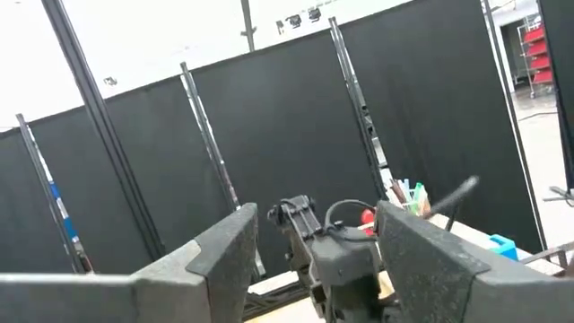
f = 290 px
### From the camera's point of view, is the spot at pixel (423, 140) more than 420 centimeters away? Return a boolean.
false

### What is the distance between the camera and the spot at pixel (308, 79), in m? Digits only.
1.688

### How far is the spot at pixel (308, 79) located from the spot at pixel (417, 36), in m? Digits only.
0.690

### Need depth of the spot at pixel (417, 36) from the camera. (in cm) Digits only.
169.3

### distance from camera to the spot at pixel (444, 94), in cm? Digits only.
170.7

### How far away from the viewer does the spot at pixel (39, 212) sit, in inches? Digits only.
63.1

